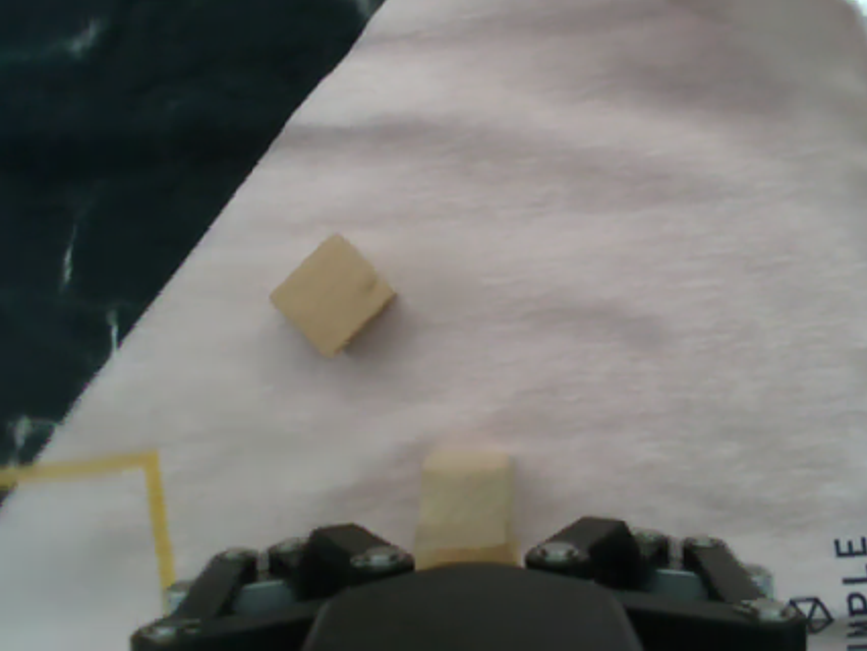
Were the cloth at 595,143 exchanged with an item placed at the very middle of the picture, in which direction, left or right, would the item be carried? Right
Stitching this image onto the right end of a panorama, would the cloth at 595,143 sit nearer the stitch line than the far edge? No
